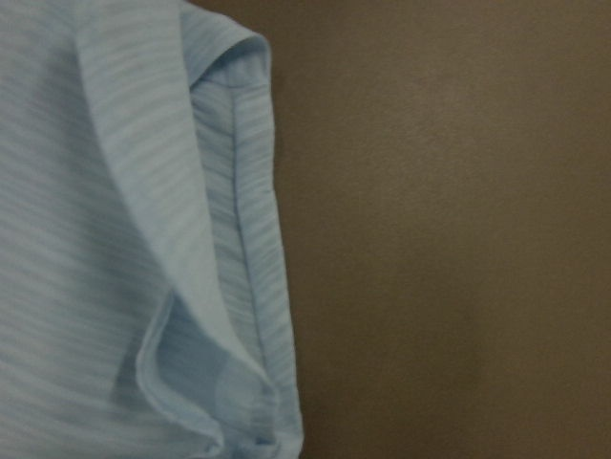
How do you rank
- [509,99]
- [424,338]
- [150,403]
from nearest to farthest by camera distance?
[150,403] < [424,338] < [509,99]

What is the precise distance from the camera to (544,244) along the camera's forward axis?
189mm

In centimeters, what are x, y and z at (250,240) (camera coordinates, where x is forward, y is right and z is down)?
(17.0, -2.2, 0.5)

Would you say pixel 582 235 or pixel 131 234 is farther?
pixel 582 235

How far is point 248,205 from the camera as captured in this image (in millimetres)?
172

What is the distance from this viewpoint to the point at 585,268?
0.190 meters

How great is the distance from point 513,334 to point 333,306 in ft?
0.248

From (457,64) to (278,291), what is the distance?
0.128 meters

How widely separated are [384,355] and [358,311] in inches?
0.77

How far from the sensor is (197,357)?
16.1 centimetres

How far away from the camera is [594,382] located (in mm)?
182

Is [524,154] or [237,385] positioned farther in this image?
[524,154]

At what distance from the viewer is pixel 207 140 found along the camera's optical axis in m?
0.175

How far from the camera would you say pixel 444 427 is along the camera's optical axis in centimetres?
17.0

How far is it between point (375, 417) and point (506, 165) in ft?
0.390

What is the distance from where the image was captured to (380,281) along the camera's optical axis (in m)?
0.176

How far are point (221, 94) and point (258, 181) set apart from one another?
0.127 feet

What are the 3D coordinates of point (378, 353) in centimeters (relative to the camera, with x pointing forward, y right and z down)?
(17.2, 2.8, 4.9)

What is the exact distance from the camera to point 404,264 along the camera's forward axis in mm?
179

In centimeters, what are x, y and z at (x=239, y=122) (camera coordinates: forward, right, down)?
(17.7, -2.7, -4.2)

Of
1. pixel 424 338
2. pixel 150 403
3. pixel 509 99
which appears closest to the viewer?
pixel 150 403

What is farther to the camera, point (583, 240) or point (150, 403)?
point (583, 240)
